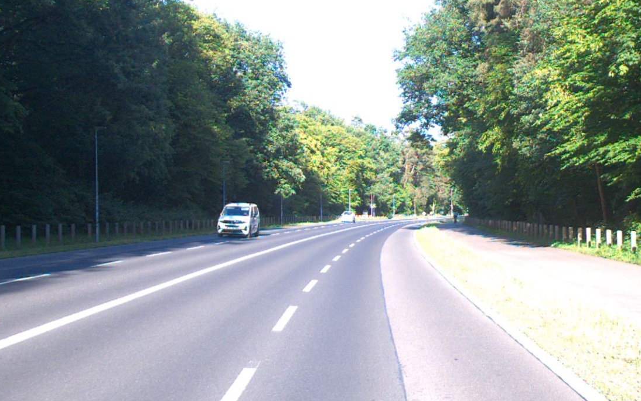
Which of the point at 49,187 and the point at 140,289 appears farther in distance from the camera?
the point at 49,187

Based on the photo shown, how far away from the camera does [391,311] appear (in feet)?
47.3

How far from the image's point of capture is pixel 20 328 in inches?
474

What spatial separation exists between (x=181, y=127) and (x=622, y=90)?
140 ft

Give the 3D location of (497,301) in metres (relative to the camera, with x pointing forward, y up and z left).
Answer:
(16.08, -1.66, -3.04)

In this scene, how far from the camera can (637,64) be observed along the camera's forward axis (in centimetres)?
2705

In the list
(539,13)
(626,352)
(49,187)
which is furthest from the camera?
(49,187)

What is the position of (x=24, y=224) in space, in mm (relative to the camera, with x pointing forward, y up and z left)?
(42944, -1044, 13121)

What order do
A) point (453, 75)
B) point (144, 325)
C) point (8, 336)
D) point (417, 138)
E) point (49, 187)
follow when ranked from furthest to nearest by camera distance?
1. point (417, 138)
2. point (453, 75)
3. point (49, 187)
4. point (144, 325)
5. point (8, 336)

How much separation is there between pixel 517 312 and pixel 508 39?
1415 inches

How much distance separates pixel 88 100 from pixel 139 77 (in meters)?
3.29

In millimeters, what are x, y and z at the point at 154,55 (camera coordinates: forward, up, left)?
(45710, 6582, 7865)

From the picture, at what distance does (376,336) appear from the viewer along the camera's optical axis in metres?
11.5

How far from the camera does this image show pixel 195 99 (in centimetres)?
6956

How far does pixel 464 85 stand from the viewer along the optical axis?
5968cm

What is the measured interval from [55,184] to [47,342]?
136ft

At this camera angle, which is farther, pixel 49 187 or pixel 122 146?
pixel 122 146

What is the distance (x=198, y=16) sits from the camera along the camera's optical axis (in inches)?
2819

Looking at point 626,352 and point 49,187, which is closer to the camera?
point 626,352

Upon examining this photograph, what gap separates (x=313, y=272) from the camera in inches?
893

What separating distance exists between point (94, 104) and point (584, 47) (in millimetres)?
22777

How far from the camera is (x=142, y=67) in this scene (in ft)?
139

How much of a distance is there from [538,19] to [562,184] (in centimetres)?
890
